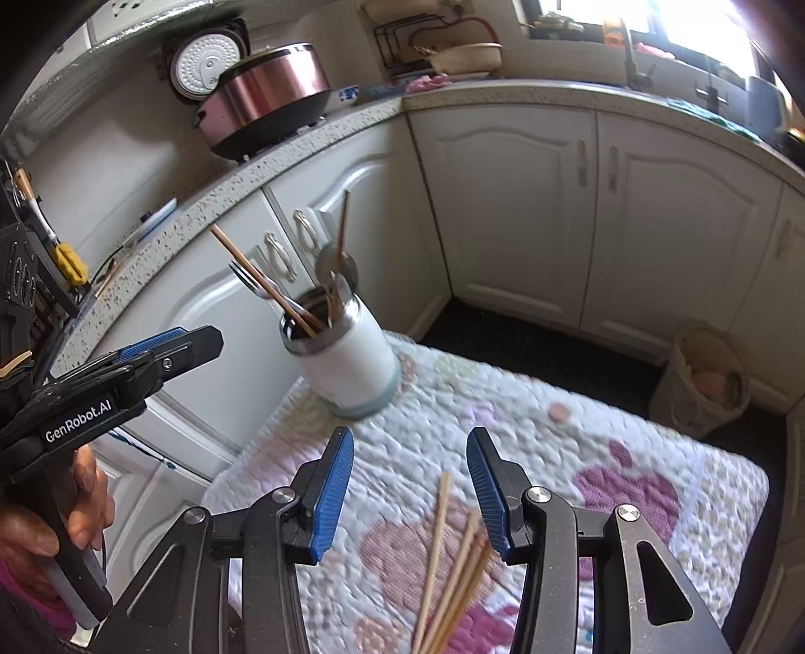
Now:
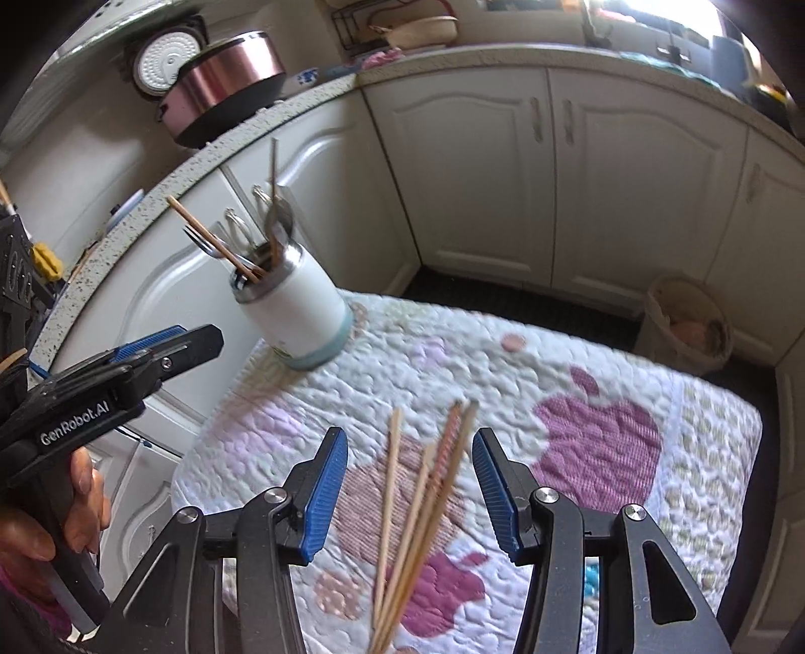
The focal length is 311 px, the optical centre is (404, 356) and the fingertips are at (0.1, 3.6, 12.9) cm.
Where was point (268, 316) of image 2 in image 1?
[320, 369]
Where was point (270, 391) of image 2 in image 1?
[312, 436]
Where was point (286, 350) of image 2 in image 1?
[334, 400]
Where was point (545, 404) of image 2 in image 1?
[583, 474]
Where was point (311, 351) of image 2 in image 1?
[359, 403]
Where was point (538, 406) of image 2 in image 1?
[577, 476]
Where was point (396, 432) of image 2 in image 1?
[444, 494]
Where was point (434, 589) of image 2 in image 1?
[469, 635]
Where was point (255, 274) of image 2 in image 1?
[306, 321]
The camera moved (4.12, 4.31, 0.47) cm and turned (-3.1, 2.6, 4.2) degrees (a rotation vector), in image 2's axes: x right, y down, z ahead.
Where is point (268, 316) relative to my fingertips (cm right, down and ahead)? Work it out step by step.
Same point in image 1: (320, 369)
Lens distortion: too large to triangulate
Depth ≈ 28.1 cm
Right of the camera ≈ -13.3 cm
Down from the camera ≈ -3.9 cm
From the fingertips = (right, down, depth) - fingertips = (-13.3, -3.9, 28.1) - (0.1, 3.6, 12.9) = (-13.4, -7.5, 15.2) cm
Between the fingers? no
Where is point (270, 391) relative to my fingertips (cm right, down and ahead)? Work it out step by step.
Same point in image 1: (312, 436)
Lens distortion: too large to triangulate
Depth ≈ 34.4 cm
Right of the camera ≈ -16.0 cm
Down from the camera ≈ 4.1 cm
From the fingertips = (right, down, depth) - fingertips = (-16.0, 4.1, 34.4) - (0.1, 3.6, 12.9) = (-16.1, 0.5, 21.5) cm
Between the fingers? no
